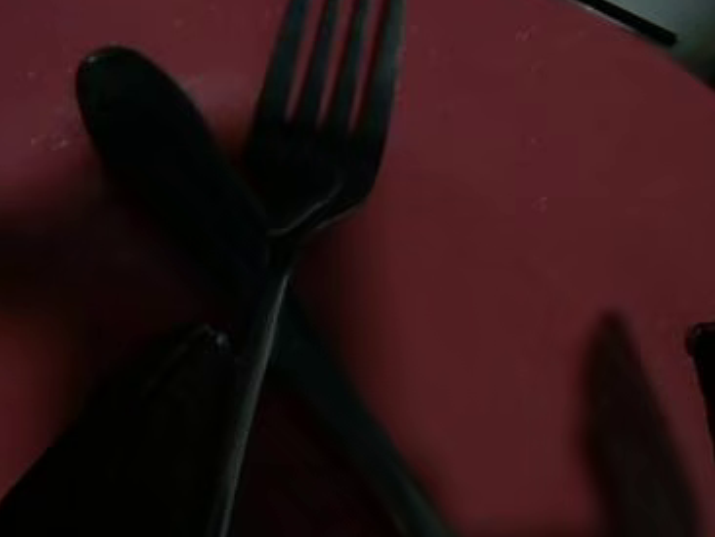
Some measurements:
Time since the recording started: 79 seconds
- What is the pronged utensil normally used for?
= It is used for picking up and eating food.
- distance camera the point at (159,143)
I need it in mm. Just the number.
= 135
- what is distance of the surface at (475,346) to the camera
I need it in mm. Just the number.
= 123
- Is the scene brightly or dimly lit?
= Dimly lit
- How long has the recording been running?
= 79 seconds
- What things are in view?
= A fork, another dark utensil crossing under it, dark gripper-like shapes at the edges and a red surface are in view.
